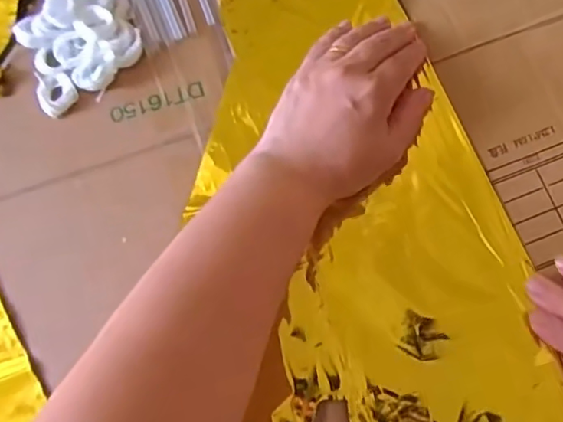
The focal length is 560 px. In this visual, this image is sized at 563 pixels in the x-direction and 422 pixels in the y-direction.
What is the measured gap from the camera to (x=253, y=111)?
39.6 centimetres

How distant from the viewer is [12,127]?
432mm

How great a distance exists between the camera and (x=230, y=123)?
15.64 inches

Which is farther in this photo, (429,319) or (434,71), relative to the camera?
(434,71)

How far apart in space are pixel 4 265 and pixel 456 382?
11.35 inches

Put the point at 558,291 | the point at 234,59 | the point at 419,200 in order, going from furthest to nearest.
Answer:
the point at 234,59, the point at 419,200, the point at 558,291

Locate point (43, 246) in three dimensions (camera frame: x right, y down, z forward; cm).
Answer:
(-14.3, 2.1, 39.6)

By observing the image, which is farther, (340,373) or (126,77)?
(126,77)

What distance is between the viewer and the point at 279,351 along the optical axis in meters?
0.355

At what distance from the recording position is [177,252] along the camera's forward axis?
0.955ft

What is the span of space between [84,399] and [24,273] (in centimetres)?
18.1

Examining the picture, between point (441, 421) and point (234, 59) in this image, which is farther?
point (234, 59)

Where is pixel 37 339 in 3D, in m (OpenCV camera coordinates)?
(-0.139, 0.075, 0.382)

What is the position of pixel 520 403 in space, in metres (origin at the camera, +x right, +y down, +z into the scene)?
(0.138, 0.111, 0.311)

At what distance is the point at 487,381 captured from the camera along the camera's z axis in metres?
0.320

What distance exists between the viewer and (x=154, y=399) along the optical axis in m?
0.253

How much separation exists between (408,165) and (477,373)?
137 mm

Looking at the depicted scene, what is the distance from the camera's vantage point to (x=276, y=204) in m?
0.322

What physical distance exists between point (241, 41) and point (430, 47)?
0.448ft

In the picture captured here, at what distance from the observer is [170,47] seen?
42.3 centimetres

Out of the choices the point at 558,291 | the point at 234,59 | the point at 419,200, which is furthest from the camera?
the point at 234,59

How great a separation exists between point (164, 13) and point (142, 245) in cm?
17.3

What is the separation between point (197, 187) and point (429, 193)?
0.152 m
